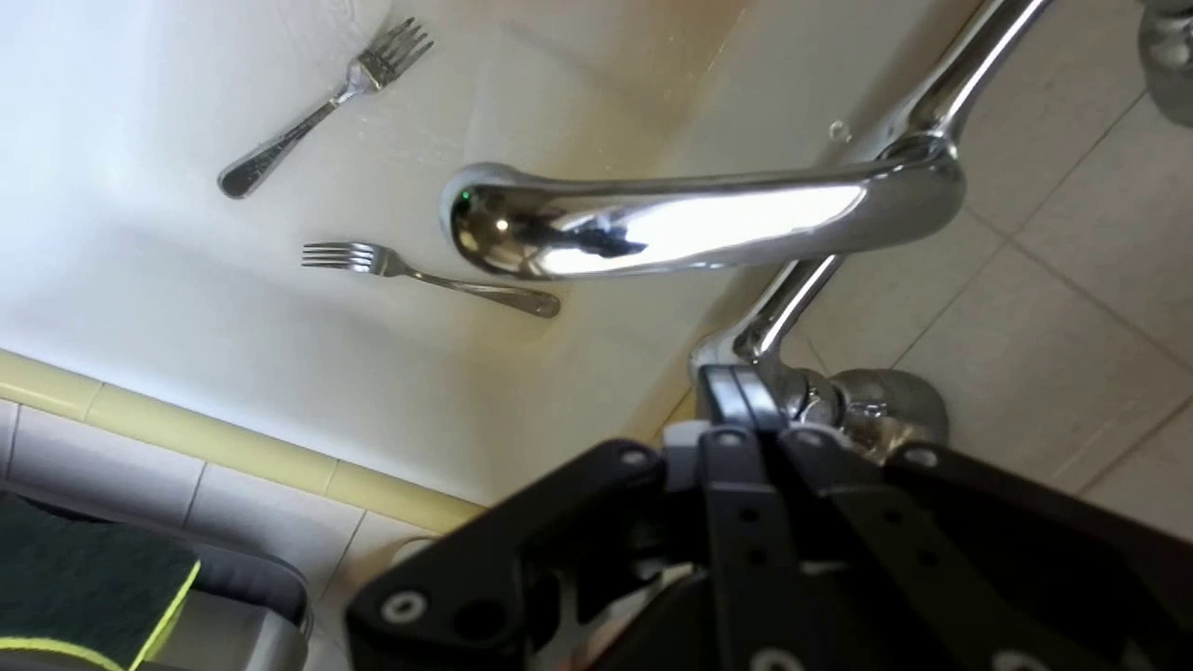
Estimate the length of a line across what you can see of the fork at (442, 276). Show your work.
Actual size ≈ 21.5 cm
Edges: (303, 247), (560, 302)
Size in the image = √((560 − 303)² + (302 − 247)²) = 263 px
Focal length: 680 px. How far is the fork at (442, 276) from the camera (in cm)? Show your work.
Distance = focal length × actual size / size in the image = 680 × 21.5 / 263 = 55.6 cm
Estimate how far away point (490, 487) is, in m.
0.53
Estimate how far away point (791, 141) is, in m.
0.44
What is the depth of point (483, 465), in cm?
54.2
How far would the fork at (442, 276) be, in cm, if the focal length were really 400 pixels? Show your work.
Distance = focal length × actual size / size in the image = 400 × 21.5 / 263 = 32.7 cm
